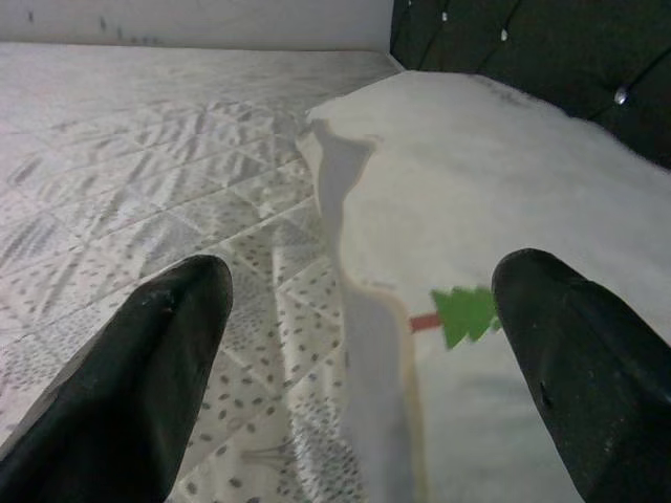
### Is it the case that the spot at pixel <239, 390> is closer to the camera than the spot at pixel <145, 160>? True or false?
true

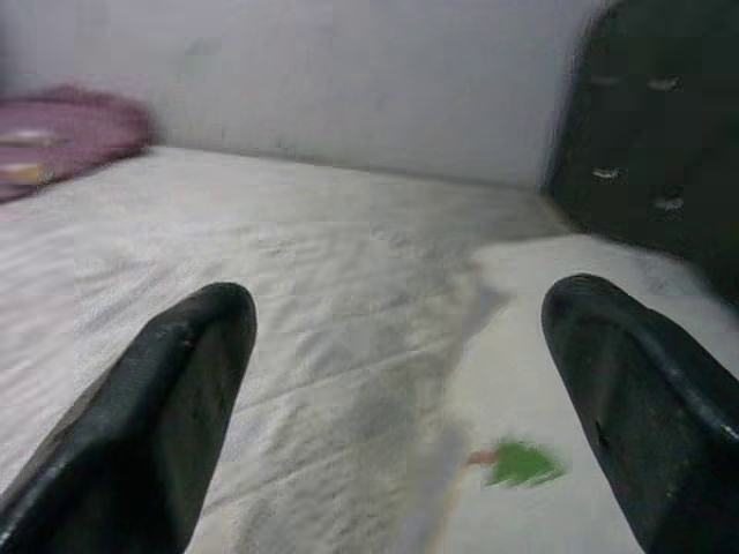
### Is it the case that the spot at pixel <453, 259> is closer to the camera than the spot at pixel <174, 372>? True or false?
false

